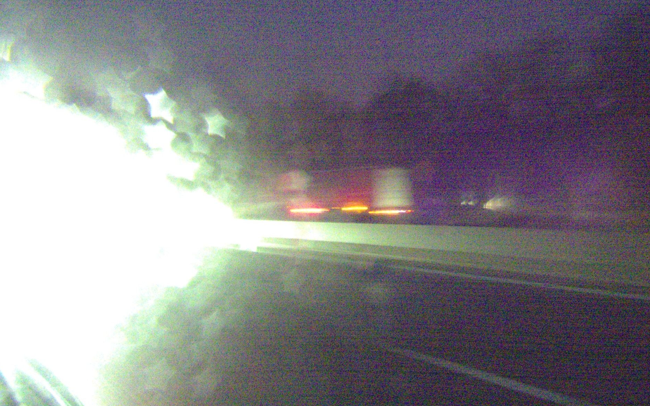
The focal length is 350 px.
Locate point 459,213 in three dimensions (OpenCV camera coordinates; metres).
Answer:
(3.69, 0.29, 9.57)

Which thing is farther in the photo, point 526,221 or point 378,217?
point 378,217

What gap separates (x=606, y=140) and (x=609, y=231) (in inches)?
1276

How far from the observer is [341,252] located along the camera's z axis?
1060 centimetres

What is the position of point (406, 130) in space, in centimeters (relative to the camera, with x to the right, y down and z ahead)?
(1085, -934, 4610)

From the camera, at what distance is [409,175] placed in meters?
23.1

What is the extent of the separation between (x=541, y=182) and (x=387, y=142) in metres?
19.1

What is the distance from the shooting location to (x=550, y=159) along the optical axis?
32.2m

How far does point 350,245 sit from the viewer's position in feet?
34.2

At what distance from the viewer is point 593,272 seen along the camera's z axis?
21.5 ft

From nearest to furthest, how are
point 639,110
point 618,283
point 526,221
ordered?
point 618,283, point 526,221, point 639,110

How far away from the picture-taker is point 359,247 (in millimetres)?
10286

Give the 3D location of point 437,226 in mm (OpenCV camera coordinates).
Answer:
(2872, 580, 8842)

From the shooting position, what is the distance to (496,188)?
3426 cm

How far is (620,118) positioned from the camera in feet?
125

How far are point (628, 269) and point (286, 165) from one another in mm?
71745

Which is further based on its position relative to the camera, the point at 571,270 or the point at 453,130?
the point at 453,130

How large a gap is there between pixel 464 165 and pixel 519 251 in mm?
33264

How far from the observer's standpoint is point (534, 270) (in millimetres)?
7157

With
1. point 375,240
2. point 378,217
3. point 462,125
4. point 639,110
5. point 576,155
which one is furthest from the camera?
point 462,125

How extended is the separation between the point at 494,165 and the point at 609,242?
3662 cm

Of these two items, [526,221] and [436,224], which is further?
[436,224]

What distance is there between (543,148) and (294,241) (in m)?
32.4
